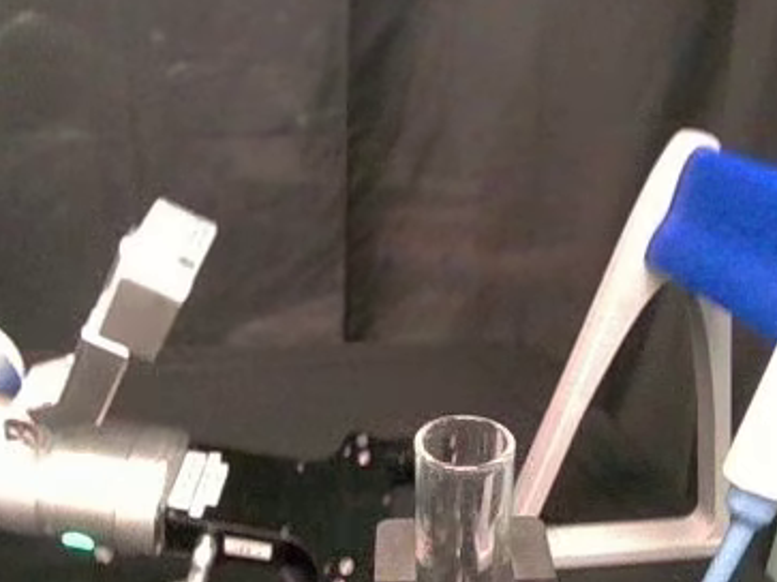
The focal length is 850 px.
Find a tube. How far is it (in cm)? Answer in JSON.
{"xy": [463, 450], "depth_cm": 14.4}
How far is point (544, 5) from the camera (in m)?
0.77
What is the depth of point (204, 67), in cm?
71.1
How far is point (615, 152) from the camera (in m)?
0.83
